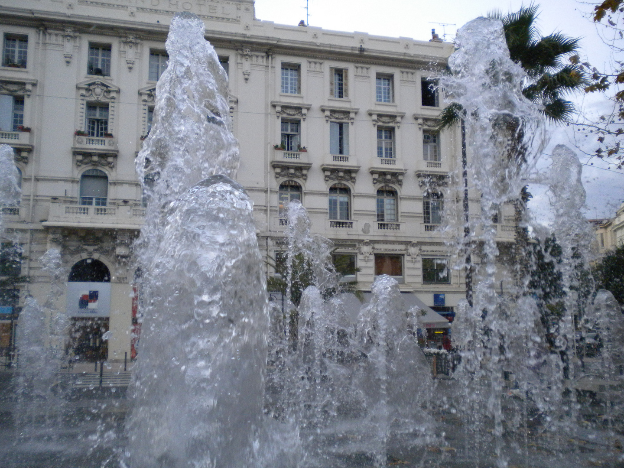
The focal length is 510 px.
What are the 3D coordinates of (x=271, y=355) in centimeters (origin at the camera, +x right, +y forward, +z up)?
(-119, 1490, -358)

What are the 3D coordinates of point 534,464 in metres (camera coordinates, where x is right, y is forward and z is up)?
(2.22, 5.05, -2.31)

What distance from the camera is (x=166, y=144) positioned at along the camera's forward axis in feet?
26.5

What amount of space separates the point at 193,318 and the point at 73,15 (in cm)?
2130

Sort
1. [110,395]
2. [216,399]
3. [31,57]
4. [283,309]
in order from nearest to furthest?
[216,399] < [110,395] < [283,309] < [31,57]

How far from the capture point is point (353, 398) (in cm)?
988

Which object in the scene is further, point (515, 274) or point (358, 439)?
point (515, 274)

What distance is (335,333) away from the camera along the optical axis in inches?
598

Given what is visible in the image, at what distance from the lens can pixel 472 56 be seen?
819cm

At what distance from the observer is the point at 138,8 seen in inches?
838

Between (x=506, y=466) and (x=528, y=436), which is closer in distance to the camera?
(x=506, y=466)

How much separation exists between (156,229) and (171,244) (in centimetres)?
502

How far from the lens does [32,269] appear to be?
1911 cm

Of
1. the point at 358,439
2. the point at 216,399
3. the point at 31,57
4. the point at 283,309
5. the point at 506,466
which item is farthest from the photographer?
the point at 31,57

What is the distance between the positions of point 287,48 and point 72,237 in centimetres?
1211

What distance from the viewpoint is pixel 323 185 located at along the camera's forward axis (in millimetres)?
22344

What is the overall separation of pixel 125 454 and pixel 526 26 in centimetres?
1335

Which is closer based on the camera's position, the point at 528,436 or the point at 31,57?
the point at 528,436

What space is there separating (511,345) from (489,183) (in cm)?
833

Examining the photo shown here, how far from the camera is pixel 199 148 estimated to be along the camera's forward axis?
7.84m

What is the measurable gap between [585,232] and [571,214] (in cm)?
102

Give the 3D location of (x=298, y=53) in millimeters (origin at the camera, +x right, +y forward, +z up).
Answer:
(-616, 22812, 8144)

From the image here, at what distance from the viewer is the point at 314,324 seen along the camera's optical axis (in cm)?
1382
